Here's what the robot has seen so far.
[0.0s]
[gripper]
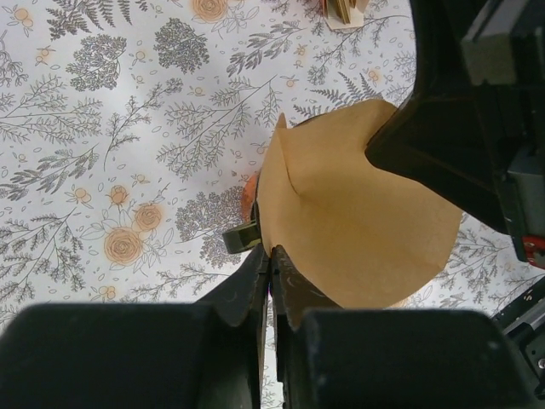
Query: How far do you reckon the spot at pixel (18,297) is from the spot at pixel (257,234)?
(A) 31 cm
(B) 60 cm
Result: A
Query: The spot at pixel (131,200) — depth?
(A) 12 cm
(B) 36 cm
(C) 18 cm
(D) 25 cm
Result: B
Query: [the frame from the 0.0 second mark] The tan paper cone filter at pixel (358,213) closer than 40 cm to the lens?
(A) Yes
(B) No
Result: A
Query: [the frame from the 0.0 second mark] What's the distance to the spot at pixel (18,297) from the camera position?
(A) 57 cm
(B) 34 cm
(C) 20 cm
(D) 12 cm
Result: B
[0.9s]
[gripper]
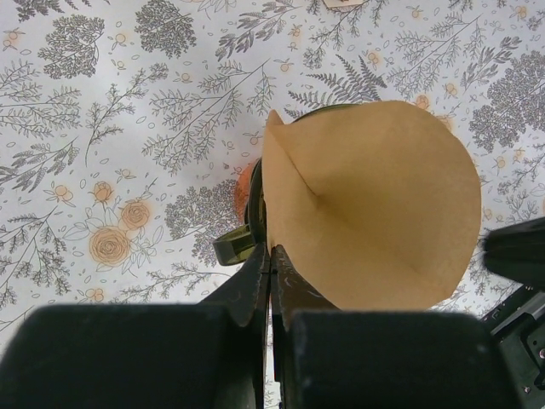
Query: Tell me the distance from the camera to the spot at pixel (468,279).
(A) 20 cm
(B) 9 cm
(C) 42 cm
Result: C
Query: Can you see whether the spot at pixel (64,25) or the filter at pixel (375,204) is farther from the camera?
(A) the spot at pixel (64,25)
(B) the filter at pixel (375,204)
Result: A
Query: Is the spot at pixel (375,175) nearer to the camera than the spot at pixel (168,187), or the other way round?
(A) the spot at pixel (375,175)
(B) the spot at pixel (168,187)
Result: A
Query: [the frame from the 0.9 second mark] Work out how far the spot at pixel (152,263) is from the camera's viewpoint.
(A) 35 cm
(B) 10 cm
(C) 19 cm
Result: A
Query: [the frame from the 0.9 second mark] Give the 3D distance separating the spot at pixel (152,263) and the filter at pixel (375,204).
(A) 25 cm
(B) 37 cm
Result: A
